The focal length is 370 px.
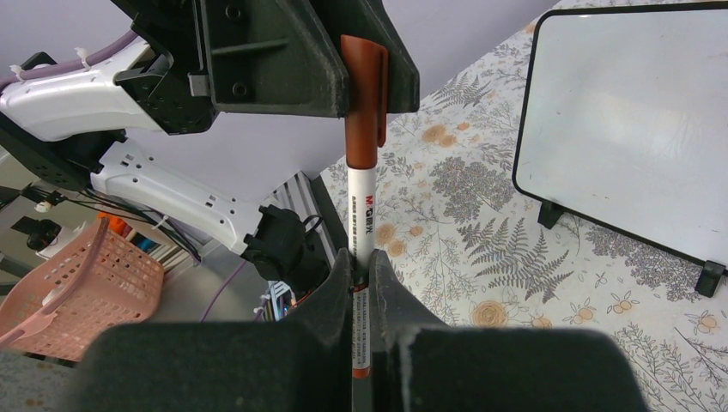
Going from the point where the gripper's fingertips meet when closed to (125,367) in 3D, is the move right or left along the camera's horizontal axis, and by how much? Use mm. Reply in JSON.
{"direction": "left", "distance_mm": 20}

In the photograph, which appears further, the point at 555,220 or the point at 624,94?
the point at 555,220

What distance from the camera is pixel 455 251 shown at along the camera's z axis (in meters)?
0.502

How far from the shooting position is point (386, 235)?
581 millimetres

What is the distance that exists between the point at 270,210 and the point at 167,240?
49.0 centimetres

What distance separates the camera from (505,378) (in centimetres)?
3.1

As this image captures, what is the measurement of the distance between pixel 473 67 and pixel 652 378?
1.990 ft

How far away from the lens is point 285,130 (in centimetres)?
76.5

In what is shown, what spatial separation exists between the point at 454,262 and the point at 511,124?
0.256 metres

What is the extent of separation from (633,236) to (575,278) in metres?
0.071

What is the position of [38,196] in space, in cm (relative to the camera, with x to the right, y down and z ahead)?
(-58.5, -2.5, 65.1)

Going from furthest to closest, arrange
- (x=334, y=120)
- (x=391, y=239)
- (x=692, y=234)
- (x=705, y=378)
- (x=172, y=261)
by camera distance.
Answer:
(x=172, y=261) → (x=334, y=120) → (x=391, y=239) → (x=692, y=234) → (x=705, y=378)

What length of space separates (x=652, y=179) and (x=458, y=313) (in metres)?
0.243

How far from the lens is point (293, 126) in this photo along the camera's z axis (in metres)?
0.763

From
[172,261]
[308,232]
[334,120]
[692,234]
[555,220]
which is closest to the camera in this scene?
[692,234]

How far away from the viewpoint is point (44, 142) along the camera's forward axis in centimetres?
38.0

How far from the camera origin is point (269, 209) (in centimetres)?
50.9

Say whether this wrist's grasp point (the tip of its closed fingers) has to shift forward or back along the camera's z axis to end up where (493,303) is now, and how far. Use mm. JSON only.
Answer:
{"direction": "forward", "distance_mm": 283}

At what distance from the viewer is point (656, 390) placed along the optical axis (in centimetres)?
31.5

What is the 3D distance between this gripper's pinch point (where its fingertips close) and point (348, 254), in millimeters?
18

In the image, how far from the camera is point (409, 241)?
552 millimetres

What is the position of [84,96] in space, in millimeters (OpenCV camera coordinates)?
(-247, -99, 321)

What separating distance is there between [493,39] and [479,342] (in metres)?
0.890

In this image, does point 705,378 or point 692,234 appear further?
point 692,234

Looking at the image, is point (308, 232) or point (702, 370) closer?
point (702, 370)

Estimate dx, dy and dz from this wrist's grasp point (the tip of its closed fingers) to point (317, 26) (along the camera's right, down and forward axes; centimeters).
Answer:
(-1.5, -7.5, -3.6)

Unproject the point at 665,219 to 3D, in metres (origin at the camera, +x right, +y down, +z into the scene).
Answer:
(0.280, 0.008, 0.345)
